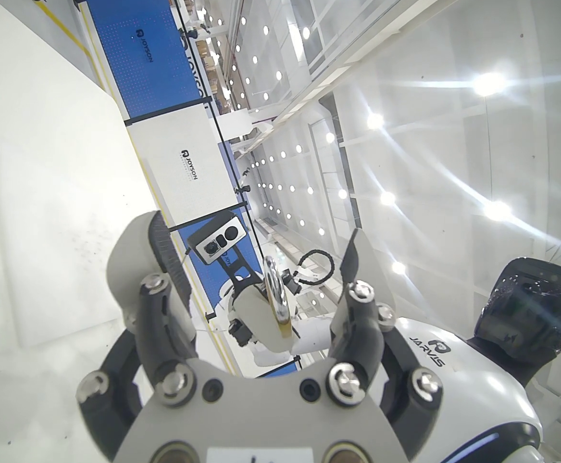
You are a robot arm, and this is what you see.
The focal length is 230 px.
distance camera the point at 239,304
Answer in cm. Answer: It's about 24.7cm away.
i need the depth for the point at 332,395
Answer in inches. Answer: The camera is 2.6in from the point at 332,395.
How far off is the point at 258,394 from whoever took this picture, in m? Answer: The point at 258,394 sits about 0.066m away.
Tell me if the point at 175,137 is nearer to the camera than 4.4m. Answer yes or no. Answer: Yes.
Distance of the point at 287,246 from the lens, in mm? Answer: It's about 8300mm away.
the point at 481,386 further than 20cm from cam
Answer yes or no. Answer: Yes.
